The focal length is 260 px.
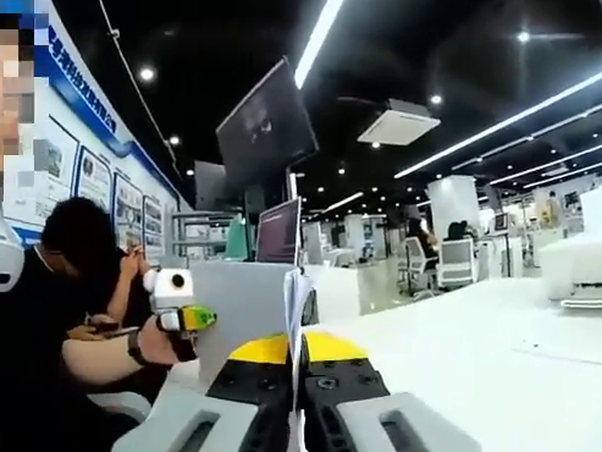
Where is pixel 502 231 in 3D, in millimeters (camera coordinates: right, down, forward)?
(2605, 97, 2582)

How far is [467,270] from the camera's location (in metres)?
2.508

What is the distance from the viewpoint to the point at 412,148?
4.324 metres

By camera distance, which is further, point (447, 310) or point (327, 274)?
point (327, 274)

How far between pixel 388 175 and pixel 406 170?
39.8cm

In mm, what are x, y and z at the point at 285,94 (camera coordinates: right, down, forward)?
(-50, -425, 757)

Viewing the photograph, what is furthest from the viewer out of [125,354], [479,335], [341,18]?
[341,18]

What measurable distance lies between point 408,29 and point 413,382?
2693 millimetres

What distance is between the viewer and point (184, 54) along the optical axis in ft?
6.448

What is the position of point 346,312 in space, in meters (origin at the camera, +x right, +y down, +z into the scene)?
(0.391, 0.746, 2.119)

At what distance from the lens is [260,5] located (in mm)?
1537

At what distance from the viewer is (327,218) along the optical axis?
217.07 inches

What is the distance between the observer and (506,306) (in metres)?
0.506

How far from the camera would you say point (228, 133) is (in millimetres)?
1087

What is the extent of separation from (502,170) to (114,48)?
749.4 centimetres

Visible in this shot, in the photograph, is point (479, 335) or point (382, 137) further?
point (382, 137)

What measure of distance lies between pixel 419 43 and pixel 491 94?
1.547m

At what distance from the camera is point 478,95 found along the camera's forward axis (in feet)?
8.485

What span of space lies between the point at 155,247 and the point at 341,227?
12.184 feet

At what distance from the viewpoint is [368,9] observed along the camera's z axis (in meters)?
1.580

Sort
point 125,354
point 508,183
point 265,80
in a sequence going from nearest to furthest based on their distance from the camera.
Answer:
point 125,354
point 265,80
point 508,183

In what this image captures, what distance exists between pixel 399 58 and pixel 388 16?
612 mm

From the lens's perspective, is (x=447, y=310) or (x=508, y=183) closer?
(x=447, y=310)
